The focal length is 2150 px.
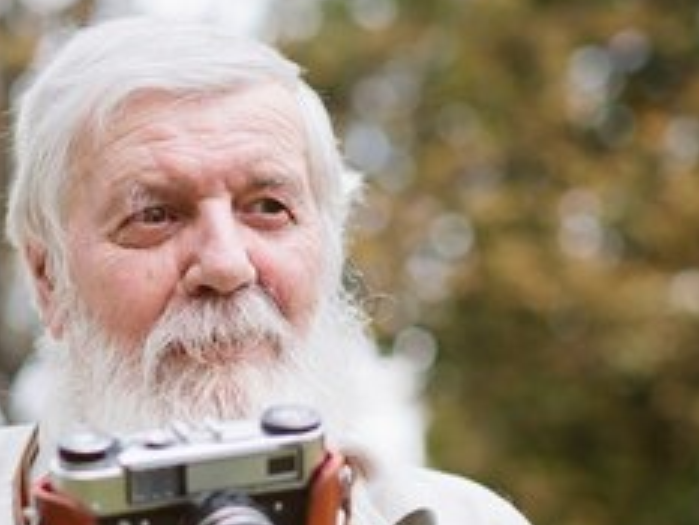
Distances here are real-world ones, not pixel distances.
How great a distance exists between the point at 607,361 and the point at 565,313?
14.3 inches

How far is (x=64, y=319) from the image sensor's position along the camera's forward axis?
242 centimetres

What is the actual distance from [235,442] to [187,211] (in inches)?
16.7

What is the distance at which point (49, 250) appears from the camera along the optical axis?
2431 millimetres

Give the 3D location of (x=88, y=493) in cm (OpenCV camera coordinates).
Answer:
(-23, 21, 190)

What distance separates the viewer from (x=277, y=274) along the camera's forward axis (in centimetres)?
231

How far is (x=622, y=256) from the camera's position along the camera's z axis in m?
12.3

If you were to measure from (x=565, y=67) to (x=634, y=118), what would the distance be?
1.04 meters

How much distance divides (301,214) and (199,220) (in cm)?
13

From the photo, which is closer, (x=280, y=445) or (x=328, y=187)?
(x=280, y=445)

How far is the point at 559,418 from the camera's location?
12.1m

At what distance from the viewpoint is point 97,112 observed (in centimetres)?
232

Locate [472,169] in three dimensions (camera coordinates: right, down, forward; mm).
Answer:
(674, -513, 11993)

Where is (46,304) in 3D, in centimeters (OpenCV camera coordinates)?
(-35, 5, 248)

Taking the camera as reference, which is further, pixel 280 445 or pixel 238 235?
pixel 238 235

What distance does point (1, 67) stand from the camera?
1180cm

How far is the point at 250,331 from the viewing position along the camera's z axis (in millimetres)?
2288

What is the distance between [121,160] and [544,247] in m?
9.42

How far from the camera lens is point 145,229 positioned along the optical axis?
2295 millimetres

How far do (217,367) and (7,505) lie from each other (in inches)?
10.6
